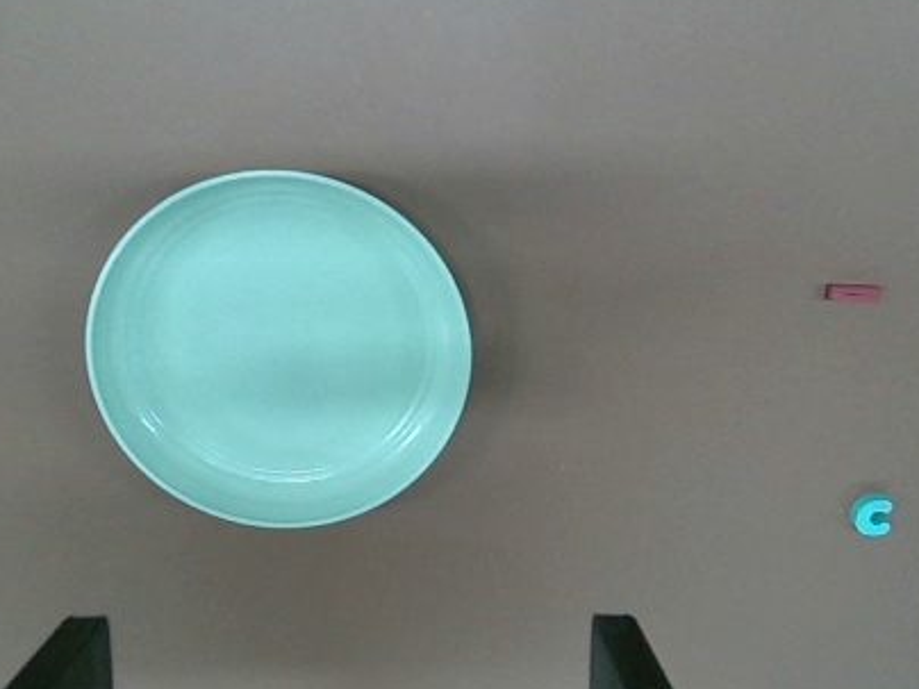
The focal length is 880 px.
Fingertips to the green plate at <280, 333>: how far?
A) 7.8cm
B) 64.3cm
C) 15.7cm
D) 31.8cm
D)
